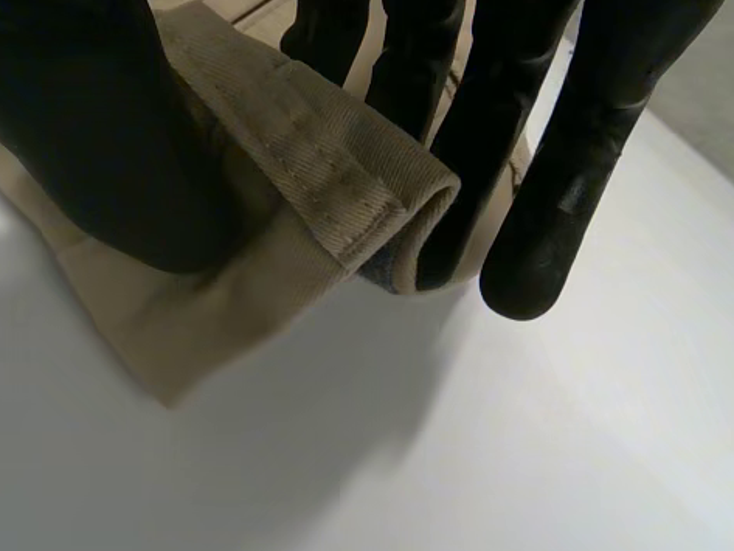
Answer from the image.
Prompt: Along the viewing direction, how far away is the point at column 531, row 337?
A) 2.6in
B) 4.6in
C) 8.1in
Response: C

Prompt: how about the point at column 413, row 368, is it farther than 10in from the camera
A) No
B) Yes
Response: A

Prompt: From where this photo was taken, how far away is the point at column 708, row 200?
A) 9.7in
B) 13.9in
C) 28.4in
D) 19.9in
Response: D

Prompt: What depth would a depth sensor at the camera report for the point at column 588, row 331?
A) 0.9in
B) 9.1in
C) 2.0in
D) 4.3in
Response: B

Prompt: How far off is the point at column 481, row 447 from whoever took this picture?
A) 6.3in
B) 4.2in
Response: A

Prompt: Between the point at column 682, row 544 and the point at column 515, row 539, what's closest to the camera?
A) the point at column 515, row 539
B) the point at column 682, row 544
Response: A

